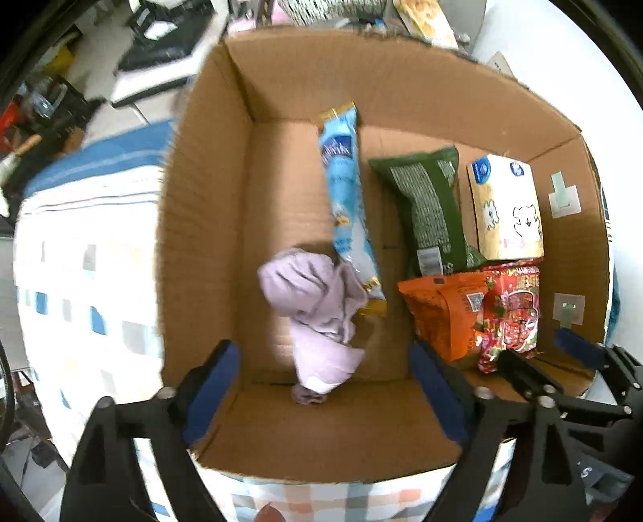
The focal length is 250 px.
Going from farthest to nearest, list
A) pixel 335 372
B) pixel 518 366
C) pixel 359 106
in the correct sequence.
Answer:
pixel 359 106
pixel 335 372
pixel 518 366

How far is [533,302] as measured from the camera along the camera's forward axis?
0.156 metres

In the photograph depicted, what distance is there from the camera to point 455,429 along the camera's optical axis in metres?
0.061

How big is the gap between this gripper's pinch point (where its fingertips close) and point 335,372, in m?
0.039

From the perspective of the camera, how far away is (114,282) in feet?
0.578

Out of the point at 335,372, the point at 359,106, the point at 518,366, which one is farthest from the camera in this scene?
the point at 359,106

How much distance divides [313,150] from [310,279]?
4.40 inches

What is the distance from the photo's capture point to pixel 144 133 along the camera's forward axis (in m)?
0.184

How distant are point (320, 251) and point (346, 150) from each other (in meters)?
0.085

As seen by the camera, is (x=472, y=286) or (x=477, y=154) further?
(x=477, y=154)

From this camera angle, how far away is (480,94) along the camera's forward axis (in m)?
0.147

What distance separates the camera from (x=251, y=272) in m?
0.189

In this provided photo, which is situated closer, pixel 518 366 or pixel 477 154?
pixel 518 366

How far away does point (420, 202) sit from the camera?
0.175 metres

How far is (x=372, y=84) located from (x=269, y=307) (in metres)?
0.207

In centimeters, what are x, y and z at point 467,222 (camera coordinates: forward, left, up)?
(19.4, -13.2, 4.4)

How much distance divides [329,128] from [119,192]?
0.712 feet

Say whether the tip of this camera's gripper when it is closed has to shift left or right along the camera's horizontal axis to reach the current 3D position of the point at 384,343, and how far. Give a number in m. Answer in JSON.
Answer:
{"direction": "right", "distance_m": 0.052}

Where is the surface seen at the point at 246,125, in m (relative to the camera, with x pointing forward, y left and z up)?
(0.187, 0.067, 0.130)

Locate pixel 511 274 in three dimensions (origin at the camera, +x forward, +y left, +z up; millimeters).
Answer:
(165, -162, -4)

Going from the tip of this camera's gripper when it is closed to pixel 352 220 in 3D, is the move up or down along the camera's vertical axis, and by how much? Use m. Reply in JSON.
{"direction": "up", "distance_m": 0.071}

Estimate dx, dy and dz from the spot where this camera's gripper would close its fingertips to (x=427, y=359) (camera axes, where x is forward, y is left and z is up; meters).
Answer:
(-0.036, -0.046, -0.004)

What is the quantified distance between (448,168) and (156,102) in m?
1.437

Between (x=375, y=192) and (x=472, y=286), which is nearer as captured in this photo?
(x=472, y=286)

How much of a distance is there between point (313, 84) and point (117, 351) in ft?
1.018

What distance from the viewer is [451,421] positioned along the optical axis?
0.066 metres

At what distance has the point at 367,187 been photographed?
0.196m
